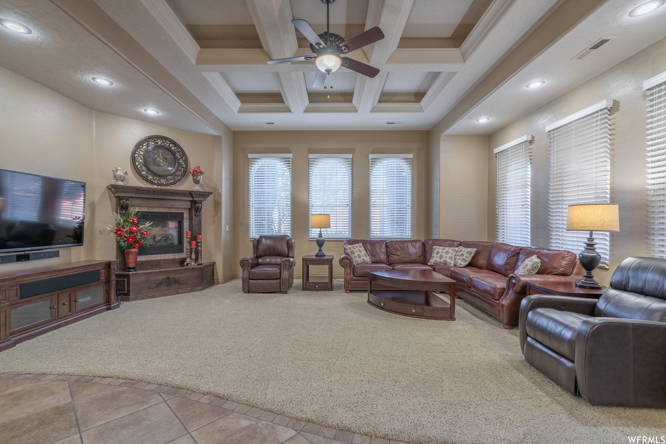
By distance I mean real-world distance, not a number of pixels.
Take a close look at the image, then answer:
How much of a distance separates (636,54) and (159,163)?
6622 millimetres

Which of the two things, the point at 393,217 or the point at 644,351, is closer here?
the point at 644,351

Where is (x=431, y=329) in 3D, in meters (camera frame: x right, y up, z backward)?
(1.13, -1.22, -3.35)

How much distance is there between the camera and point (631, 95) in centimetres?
301

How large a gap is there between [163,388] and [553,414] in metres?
2.63

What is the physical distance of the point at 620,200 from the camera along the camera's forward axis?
10.2 ft

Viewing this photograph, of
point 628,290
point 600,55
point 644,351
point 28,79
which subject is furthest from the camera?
point 28,79

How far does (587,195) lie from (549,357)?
2363 mm

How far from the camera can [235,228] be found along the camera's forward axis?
21.0 feet

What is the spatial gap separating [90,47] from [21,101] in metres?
1.42

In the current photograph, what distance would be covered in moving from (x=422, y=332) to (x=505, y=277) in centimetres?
183

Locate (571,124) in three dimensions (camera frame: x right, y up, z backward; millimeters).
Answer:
(3046, 1254, -3756)

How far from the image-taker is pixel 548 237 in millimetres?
4172

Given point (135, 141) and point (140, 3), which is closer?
point (140, 3)

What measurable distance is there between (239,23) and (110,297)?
401 centimetres

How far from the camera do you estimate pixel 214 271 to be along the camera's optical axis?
5.83 metres

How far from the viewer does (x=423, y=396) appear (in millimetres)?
2025

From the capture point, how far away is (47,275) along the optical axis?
3.28 meters

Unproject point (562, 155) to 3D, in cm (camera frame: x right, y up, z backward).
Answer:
(306, 89, -392)

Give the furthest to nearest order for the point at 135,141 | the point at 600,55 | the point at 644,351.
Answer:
the point at 135,141 > the point at 600,55 > the point at 644,351

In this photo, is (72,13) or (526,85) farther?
(526,85)

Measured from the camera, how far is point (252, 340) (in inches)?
119

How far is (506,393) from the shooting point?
2.06 metres
